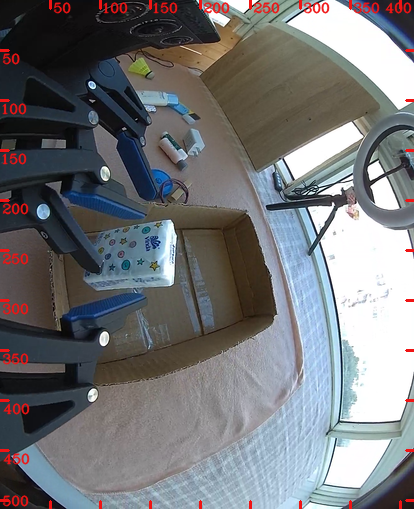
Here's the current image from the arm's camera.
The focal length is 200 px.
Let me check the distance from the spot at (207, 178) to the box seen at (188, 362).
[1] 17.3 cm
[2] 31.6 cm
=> [2] 31.6 cm
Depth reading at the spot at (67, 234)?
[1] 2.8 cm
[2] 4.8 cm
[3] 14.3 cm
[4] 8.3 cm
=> [4] 8.3 cm
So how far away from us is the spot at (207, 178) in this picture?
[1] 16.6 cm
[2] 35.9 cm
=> [2] 35.9 cm
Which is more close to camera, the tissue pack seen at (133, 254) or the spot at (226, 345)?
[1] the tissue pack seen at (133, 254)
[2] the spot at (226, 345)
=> [1] the tissue pack seen at (133, 254)
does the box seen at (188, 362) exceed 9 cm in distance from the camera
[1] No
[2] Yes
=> [2] Yes
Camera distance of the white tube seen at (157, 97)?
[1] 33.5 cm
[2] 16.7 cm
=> [1] 33.5 cm
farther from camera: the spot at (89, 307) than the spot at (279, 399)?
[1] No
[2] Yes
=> [1] No
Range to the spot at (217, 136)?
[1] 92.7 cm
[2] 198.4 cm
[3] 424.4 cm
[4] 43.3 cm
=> [4] 43.3 cm
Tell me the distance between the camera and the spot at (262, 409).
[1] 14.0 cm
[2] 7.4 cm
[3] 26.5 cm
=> [3] 26.5 cm
